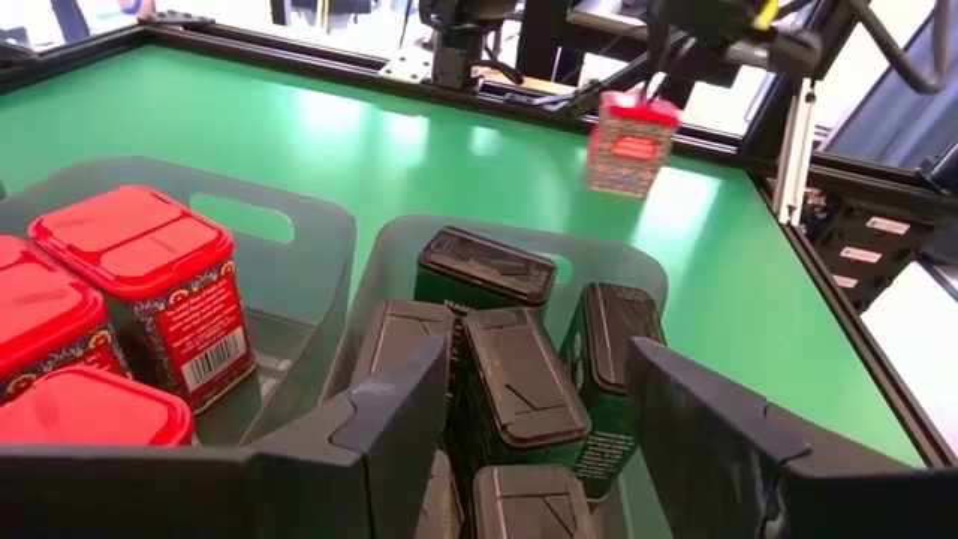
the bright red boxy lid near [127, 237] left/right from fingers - Left: 14.8 centimeters.
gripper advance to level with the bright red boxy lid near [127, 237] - 8.3 centimeters.
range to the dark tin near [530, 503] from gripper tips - 4.3 centimeters.
